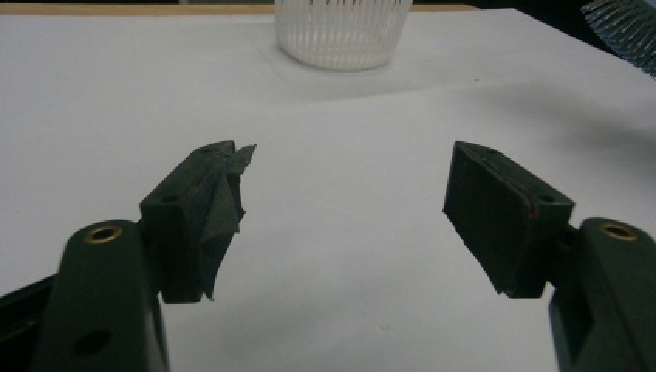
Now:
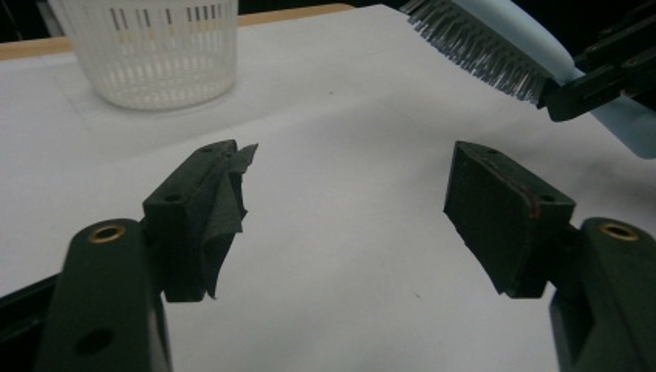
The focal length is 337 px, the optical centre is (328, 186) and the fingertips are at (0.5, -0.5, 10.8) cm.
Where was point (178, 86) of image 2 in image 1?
[346, 53]
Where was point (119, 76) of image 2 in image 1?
[299, 38]
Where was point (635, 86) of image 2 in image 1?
out of view
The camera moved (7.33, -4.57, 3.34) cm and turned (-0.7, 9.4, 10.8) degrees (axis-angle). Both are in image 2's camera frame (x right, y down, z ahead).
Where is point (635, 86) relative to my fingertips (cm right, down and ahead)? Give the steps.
Match in image 1: out of view, so can't triangulate
Depth ≈ 20.8 cm
Right of the camera ≈ 19.1 cm
Down from the camera ≈ -6.2 cm
From the fingertips = (right, down, depth) - fingertips = (19.1, -6.2, 20.8) - (0.5, -0.5, 10.8) = (18.6, -5.7, 10.0) cm
Between the fingers? no
